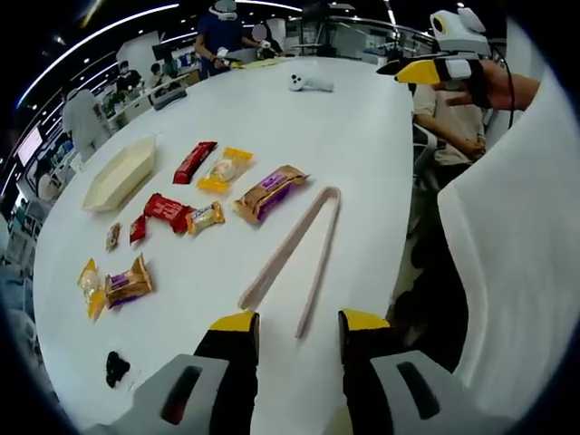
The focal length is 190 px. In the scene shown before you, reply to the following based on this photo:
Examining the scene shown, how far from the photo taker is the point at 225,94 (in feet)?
1.65

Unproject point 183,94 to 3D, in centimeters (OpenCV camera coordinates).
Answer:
(-50.9, -58.6, 61.9)

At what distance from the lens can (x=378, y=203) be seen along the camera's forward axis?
0.632ft

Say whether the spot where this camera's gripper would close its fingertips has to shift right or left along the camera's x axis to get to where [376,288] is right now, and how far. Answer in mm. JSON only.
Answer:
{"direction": "right", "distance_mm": 69}

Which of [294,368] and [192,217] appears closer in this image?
[294,368]

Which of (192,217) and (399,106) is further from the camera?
(399,106)

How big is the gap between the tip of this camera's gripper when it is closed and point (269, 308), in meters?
0.03

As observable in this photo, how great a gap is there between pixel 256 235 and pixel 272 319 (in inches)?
3.09

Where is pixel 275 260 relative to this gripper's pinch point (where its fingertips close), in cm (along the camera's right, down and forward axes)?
(-1.3, -2.0, 3.0)

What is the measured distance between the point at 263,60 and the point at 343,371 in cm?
180.1

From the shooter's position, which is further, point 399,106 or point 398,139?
point 399,106

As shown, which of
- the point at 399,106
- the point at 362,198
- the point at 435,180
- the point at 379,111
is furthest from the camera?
the point at 435,180

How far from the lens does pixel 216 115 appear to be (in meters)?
0.38

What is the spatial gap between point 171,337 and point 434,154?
102.7 cm

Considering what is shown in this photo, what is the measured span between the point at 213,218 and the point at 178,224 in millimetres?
44

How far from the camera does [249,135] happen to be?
0.964ft

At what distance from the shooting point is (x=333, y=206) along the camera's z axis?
0.627 ft

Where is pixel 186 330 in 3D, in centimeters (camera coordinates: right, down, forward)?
(-9.1, 9.0, 12.4)

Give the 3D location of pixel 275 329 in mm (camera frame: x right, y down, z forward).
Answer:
(-14, 79, 127)

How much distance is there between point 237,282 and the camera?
0.493 feet

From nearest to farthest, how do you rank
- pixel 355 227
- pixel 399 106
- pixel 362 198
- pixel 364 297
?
1. pixel 364 297
2. pixel 355 227
3. pixel 362 198
4. pixel 399 106

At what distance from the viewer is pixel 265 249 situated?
0.549ft

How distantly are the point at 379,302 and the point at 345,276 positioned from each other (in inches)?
1.40

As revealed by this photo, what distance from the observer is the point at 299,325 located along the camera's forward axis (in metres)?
0.12

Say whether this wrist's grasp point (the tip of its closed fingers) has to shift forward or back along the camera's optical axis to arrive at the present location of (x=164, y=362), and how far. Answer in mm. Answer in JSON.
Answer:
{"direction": "back", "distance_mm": 22}

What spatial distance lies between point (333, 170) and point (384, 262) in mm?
127

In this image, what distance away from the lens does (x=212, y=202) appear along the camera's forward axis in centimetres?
20.5
